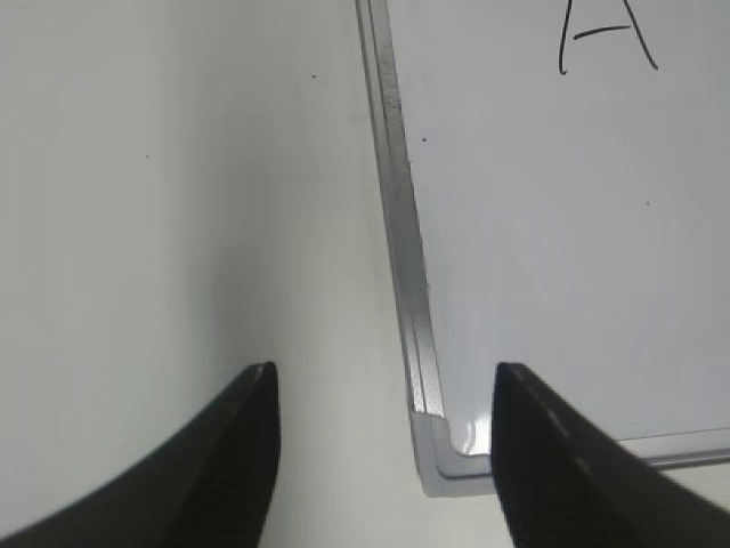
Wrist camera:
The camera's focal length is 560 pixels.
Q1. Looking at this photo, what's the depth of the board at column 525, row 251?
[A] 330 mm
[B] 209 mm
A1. [A] 330 mm

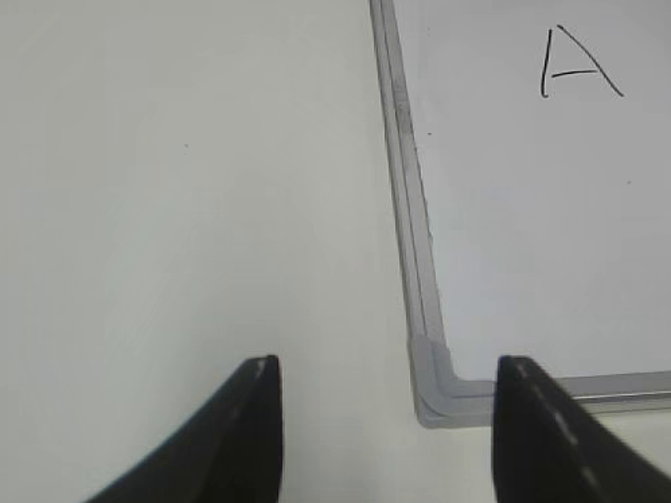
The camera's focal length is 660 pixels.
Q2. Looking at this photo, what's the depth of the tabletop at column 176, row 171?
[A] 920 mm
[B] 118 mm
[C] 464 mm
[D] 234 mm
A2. [C] 464 mm

